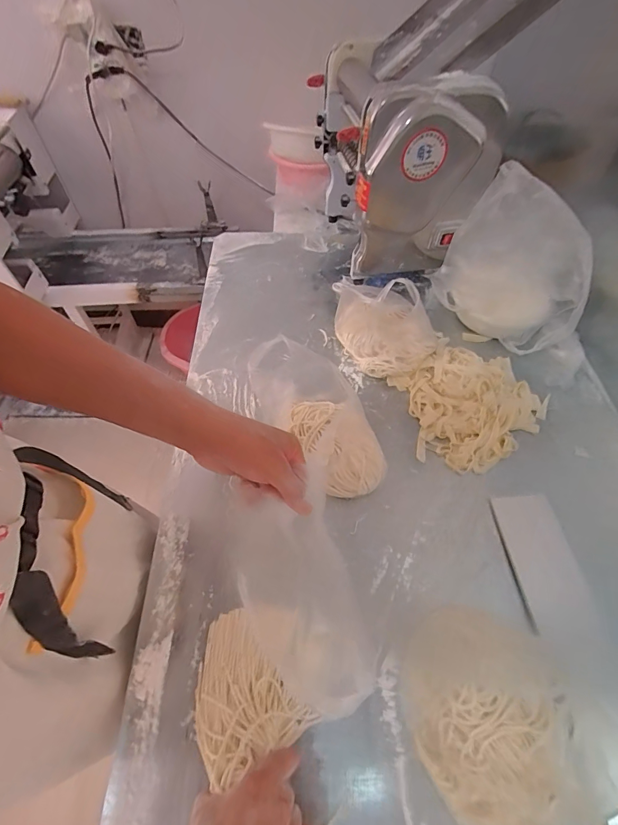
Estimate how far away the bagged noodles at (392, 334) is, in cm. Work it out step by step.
Edge pixels: (335, 336), (439, 336)
Physical span ≈ 19.5 cm
Span in the image = 439 − 335 = 104 px
Focal length ≈ 380 px
Distance = focal length × physical span ÷ span in the image = 380 × 19.5 ÷ 104 = 71.2 cm
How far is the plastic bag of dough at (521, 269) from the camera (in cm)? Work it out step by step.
Edge pixels: (564, 200), (473, 332)
Physical span ≈ 30.9 cm
Span in the image = √((564 − 473)² + (332 − 200)²) = 160 px
Distance = focal length × physical span ÷ span in the image = 380 × 30.9 ÷ 160 = 73.4 cm
